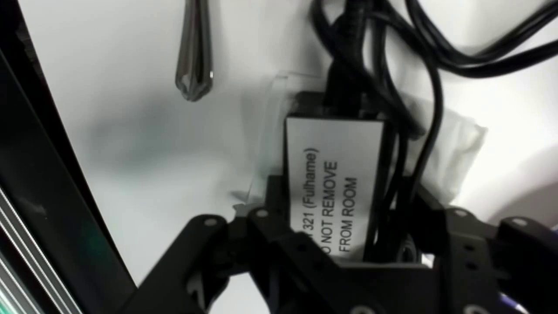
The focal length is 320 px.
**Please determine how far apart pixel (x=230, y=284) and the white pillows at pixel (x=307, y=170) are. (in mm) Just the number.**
no white pillows visible

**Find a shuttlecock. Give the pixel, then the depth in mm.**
not visible

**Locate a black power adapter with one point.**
(x=335, y=153)

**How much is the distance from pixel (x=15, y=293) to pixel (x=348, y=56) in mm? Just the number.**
249

